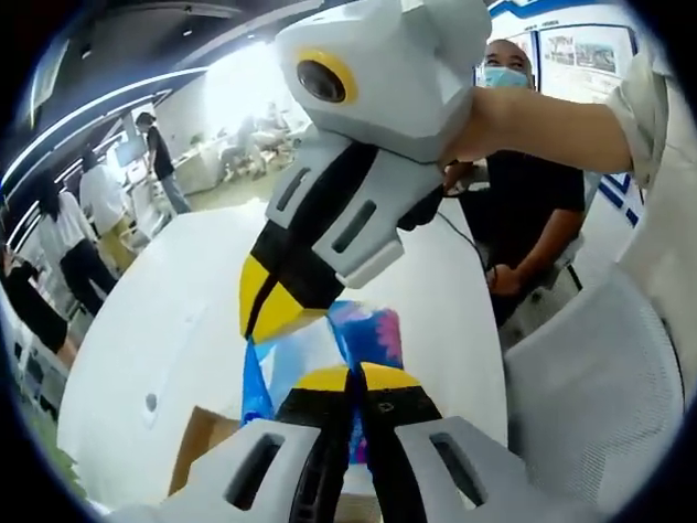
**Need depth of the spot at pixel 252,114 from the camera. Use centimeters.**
323.5 centimeters

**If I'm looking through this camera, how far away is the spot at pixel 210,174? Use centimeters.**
321.3 centimeters

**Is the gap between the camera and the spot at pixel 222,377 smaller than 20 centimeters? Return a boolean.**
false

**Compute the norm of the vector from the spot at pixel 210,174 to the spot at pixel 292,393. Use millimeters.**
4173 millimeters

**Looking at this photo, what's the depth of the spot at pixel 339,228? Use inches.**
4.0 inches

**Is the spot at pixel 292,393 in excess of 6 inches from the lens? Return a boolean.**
false

